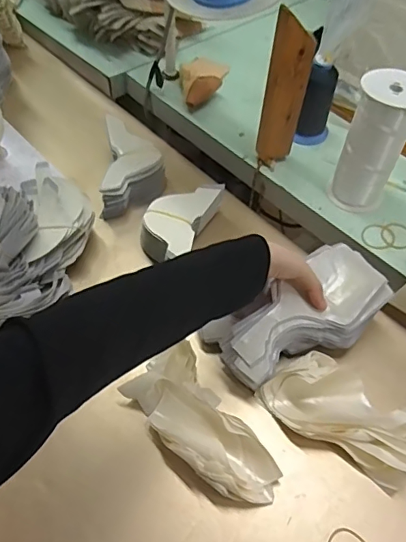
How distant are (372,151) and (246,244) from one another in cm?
26.8

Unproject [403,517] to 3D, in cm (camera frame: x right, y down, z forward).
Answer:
(19.5, 23.9, 44.6)

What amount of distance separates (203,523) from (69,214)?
387 millimetres

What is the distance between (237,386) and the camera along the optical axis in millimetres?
532

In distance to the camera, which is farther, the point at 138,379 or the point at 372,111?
the point at 372,111

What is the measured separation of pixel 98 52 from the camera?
2.859 feet

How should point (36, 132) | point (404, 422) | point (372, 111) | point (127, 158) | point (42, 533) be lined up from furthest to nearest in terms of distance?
point (36, 132), point (127, 158), point (372, 111), point (404, 422), point (42, 533)

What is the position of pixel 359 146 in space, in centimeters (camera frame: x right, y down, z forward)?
(19.4, -15.2, 63.2)

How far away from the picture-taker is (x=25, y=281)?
566 mm

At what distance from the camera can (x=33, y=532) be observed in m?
0.42

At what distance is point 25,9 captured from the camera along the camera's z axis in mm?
933

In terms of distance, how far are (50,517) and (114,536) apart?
62mm

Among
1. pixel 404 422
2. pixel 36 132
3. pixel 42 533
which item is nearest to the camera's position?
pixel 42 533

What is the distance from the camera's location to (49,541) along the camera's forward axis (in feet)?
1.37

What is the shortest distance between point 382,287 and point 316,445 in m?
0.19

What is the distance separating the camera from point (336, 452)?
48.5cm

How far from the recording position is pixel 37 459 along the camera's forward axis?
45.2 centimetres

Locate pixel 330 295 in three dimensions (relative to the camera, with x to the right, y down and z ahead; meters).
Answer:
(0.140, 0.028, 0.535)

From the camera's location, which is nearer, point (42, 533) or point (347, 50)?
point (42, 533)

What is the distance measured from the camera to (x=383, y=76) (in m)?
0.59

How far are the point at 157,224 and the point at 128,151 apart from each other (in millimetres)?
141

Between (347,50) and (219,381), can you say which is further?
(347,50)

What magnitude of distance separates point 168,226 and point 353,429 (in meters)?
0.32
